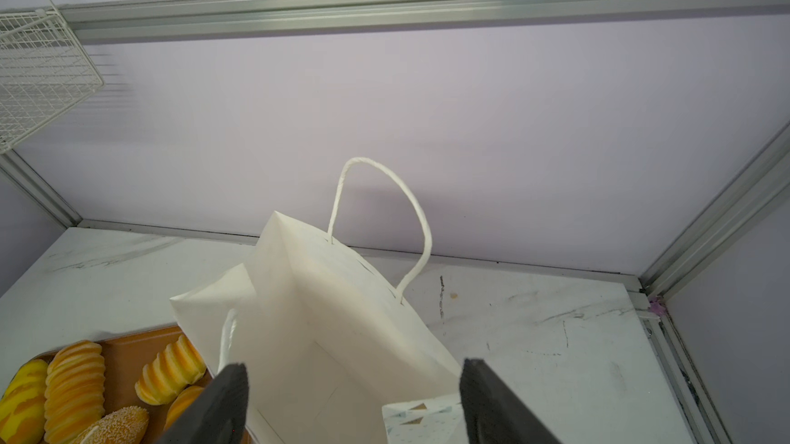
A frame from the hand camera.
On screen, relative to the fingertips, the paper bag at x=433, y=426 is lower.
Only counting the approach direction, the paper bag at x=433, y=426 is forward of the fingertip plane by 5.7 centimetres.
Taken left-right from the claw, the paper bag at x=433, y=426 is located 5.7 centimetres to the right.
